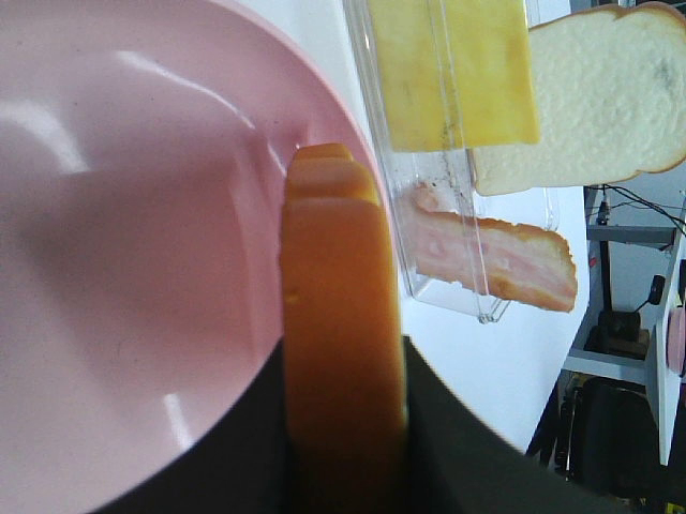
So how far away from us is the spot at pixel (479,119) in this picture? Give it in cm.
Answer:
23.6 centimeters, roughly.
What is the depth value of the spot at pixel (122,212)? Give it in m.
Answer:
Roughly 0.162 meters from the viewpoint.
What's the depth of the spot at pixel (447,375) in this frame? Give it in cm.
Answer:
The depth is 36.3 centimeters.
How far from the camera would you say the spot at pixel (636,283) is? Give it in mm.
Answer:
It's 3396 millimeters away.
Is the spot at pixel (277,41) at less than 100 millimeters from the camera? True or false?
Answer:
false
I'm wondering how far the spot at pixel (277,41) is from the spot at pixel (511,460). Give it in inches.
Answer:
Roughly 5.7 inches.
